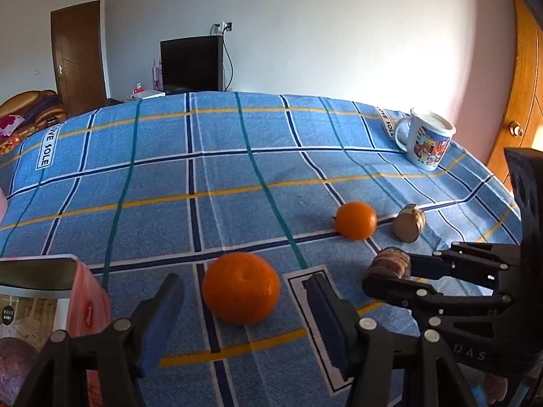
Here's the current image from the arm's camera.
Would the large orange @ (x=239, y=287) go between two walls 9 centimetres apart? Yes.
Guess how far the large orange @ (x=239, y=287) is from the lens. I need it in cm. 12.7 centimetres.
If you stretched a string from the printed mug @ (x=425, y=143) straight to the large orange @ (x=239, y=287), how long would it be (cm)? 40.9 centimetres.
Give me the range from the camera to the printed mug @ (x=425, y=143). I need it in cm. 30.9 centimetres.
